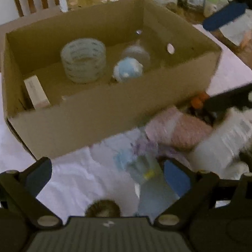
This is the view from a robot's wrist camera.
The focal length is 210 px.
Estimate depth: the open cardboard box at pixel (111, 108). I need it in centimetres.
Looks like 23.4 centimetres.
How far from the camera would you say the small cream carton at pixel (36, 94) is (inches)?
Roughly 11.2 inches.
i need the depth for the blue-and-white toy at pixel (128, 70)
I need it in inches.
Approximately 12.5 inches.
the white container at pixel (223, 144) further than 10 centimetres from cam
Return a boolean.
True
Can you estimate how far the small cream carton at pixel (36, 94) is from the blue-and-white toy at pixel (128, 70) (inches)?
They're about 5.9 inches apart.
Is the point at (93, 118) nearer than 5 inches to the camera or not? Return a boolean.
False
